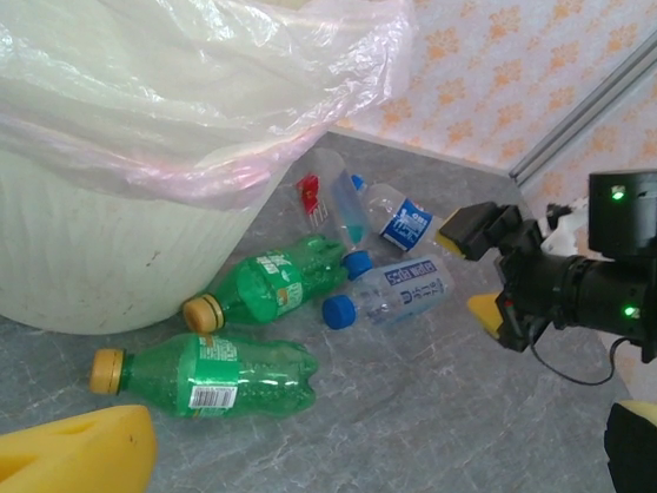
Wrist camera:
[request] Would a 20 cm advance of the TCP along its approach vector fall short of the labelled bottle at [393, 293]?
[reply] yes
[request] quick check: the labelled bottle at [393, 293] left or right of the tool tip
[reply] right
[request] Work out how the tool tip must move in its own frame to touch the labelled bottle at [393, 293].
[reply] 1.7 cm to the right, then 16.7 cm down, then 33.9 cm forward
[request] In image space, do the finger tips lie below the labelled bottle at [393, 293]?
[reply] yes
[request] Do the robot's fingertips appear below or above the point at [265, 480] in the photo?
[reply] above
